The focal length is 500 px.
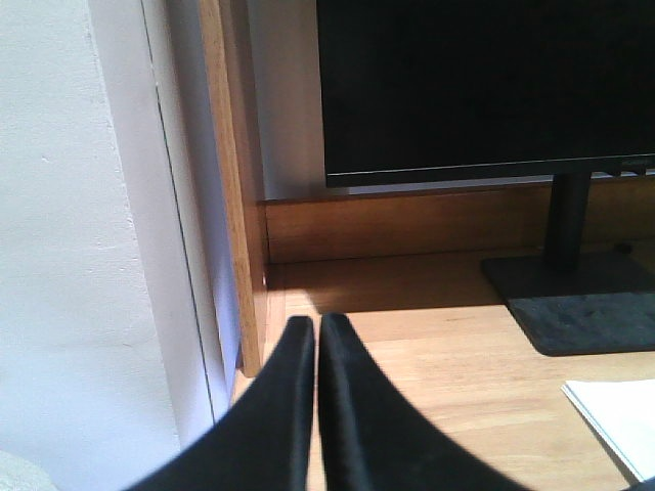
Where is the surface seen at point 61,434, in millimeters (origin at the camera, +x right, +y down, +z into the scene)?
(-220, 184, 453)

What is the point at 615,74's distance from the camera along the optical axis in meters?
0.410

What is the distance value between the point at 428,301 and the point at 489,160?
0.595ft

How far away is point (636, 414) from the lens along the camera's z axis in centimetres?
37.6

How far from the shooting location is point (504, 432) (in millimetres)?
374

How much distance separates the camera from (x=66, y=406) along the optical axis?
442mm

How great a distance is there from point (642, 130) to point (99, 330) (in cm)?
47.9

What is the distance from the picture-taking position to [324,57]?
406 mm

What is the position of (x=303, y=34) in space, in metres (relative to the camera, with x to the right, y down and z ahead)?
(-0.009, -0.221, 0.581)

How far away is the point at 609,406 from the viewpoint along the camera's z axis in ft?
1.265

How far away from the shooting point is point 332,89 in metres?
0.414

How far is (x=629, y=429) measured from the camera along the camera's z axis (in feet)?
1.191

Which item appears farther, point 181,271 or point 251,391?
point 181,271

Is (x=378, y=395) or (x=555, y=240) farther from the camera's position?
(x=555, y=240)

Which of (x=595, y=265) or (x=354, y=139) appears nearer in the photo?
(x=354, y=139)

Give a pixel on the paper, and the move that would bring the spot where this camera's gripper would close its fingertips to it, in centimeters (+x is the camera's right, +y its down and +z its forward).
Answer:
(619, 419), offset (22.6, 11.2, 25.2)

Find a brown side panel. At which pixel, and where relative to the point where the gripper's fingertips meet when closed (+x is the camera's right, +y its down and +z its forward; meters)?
(237,184), offset (-0.056, -0.062, 0.267)

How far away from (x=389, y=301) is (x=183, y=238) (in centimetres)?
23.2

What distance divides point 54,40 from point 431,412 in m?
0.374
